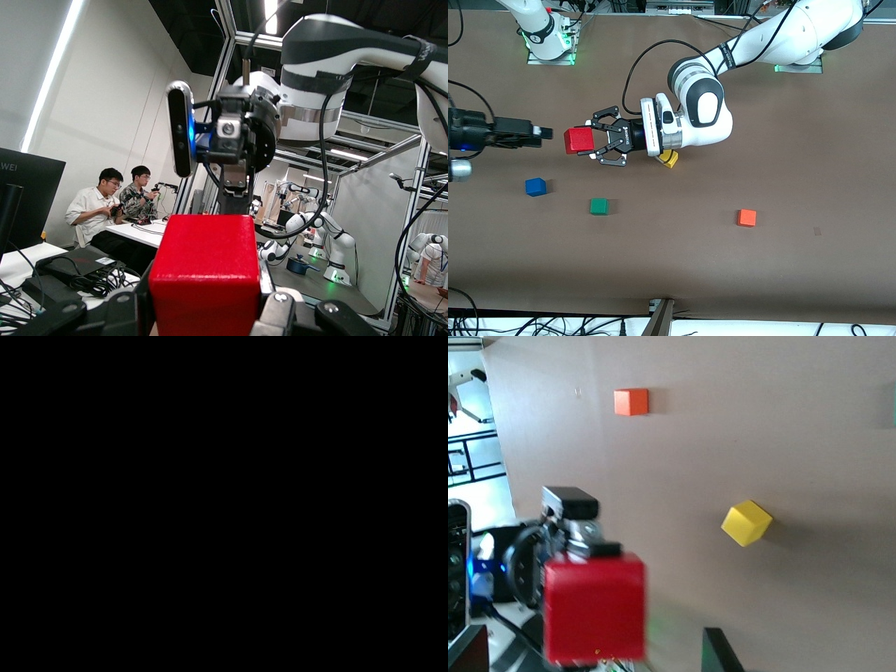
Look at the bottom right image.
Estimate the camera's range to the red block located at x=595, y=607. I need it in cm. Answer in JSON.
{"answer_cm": 17.0}

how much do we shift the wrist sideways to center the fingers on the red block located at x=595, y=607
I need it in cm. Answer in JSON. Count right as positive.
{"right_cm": -0.2}

